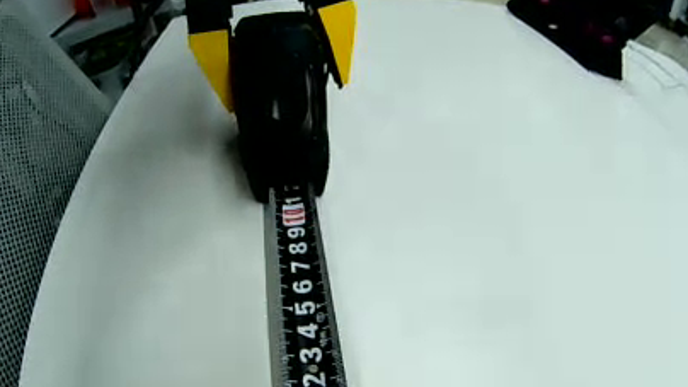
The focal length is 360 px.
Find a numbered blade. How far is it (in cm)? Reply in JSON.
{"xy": [310, 386], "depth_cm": 11.7}
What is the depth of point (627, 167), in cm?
20.1
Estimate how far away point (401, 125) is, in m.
0.221
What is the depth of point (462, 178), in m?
0.191
